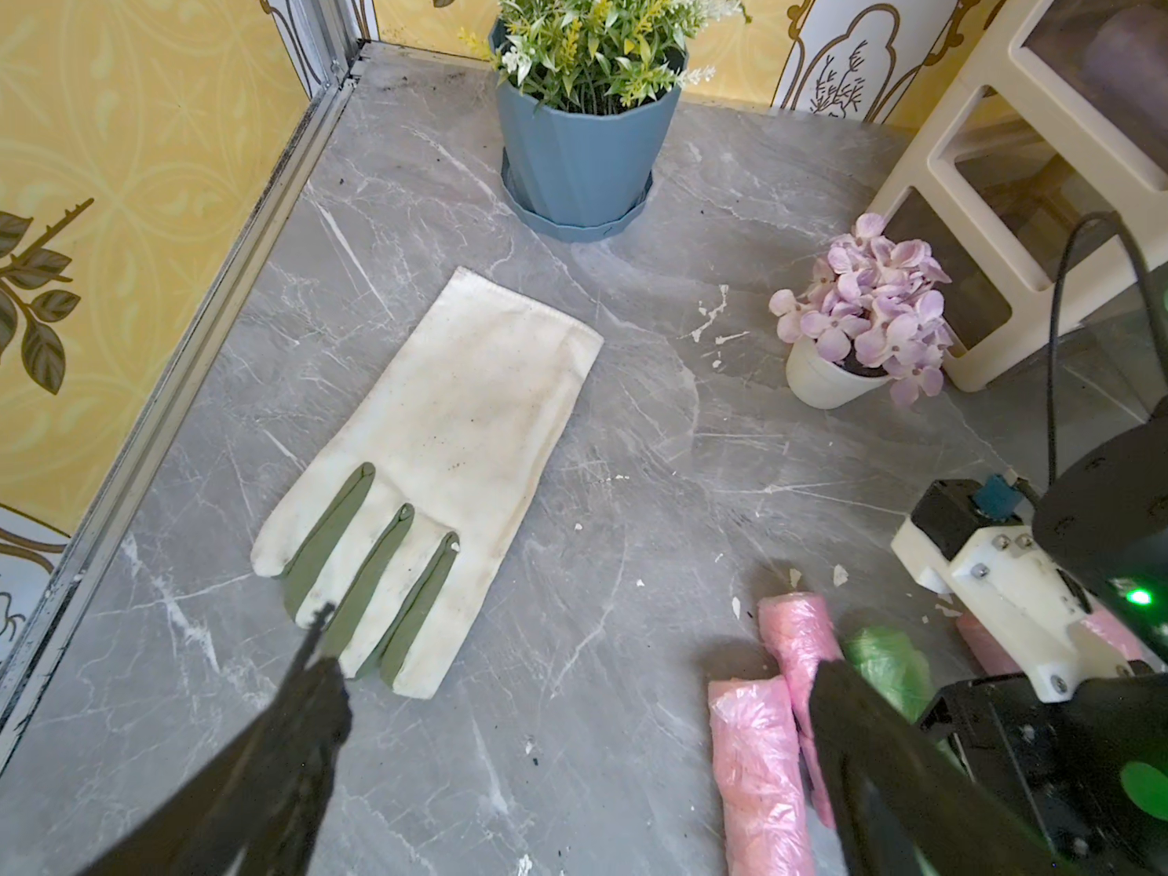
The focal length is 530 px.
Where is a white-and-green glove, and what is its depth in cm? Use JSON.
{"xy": [432, 457], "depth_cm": 34.4}
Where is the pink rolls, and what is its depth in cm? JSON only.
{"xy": [753, 757], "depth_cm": 26.3}
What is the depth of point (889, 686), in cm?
27.9
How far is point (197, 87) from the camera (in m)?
0.411
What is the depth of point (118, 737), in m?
0.278
